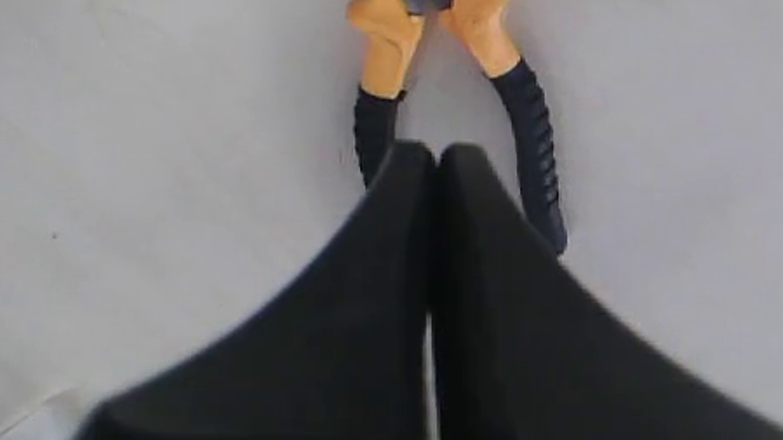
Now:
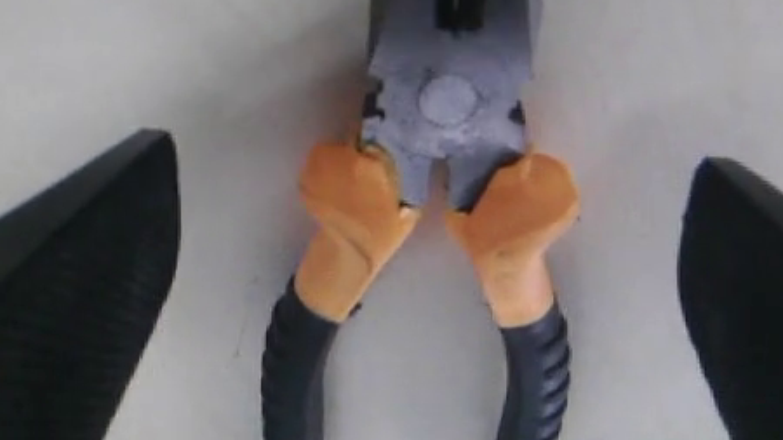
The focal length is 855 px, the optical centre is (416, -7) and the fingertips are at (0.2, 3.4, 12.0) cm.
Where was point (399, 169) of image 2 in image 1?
out of view
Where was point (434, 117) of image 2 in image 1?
out of view
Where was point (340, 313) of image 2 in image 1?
[392, 91]
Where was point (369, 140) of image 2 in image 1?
out of view
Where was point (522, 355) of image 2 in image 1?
[510, 95]
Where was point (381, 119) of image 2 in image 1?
out of view
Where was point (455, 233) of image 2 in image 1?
[446, 26]
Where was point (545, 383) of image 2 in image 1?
[531, 112]
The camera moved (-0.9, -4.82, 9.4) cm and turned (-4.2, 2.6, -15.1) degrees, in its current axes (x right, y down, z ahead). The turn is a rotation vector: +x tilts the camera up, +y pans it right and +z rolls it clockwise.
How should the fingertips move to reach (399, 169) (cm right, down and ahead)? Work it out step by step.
Same point in image 1: out of view, so can't triangulate
Depth by eye ≈ 13.7 cm
Right of the camera = (x - centre x) · depth / focal length = (399 - 416) · 13.7 / 855 = -0.3 cm
Down from the camera = (y - centre y) · depth / focal length = (169 - (-7)) · 13.7 / 855 = 2.8 cm
Offset = (right, down, depth) - fingertips = (-0.3, 2.8, 13.7) - (0.2, 3.4, 12.0) = (-0.5, -0.6, 1.7) cm
Between the fingers? no
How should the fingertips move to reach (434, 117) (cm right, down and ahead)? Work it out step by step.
Same point in image 1: out of view, so can't triangulate
Depth by eye ≈ 13.3 cm
Right of the camera = (x - centre x) · depth / focal length = (434 - 416) · 13.3 / 855 = 0.3 cm
Down from the camera = (y - centre y) · depth / focal length = (117 - (-7)) · 13.3 / 855 = 1.9 cm
Offset = (right, down, depth) - fingertips = (0.3, 1.9, 13.3) - (0.2, 3.4, 12.0) = (0.1, -1.5, 1.3) cm
Between the fingers? no
